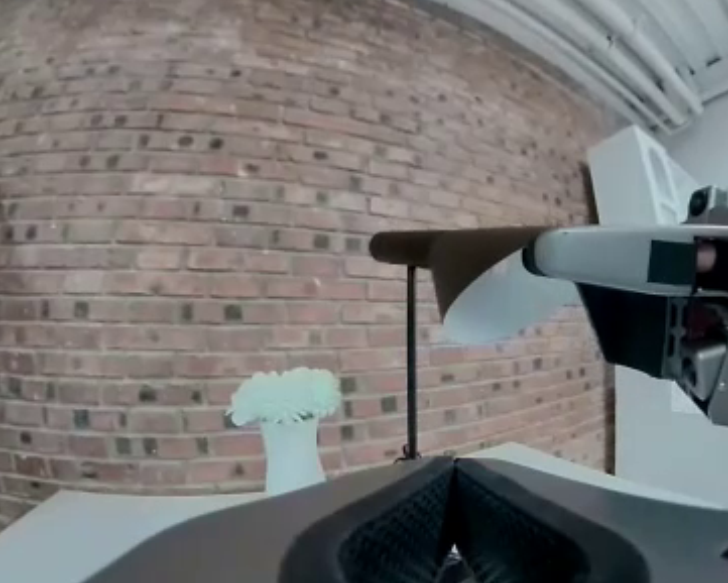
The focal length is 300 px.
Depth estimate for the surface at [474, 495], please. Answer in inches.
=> I'd estimate 3.2 in.
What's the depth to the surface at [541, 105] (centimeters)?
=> The surface at [541, 105] sits about 115.3 cm away.
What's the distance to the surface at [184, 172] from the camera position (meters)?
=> The surface at [184, 172] sits about 0.728 m away.
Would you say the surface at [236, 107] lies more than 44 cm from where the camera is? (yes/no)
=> Yes
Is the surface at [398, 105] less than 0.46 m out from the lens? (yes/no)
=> No
